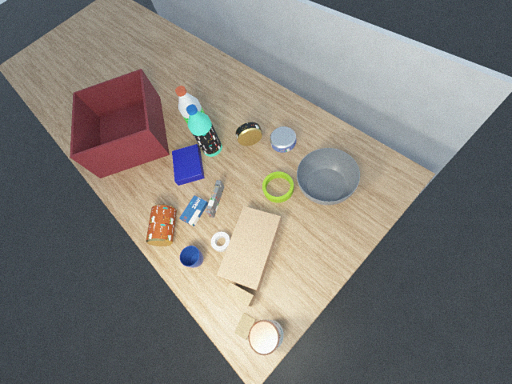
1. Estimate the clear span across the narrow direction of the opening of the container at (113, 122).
25 cm.
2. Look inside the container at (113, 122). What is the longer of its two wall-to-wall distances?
28 cm.
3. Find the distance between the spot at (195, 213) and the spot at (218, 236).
11 cm.
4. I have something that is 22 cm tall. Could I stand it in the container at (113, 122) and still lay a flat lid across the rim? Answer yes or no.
No.
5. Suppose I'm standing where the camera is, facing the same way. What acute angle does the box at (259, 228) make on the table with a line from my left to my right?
70°.
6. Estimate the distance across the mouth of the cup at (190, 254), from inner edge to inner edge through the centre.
5 cm.
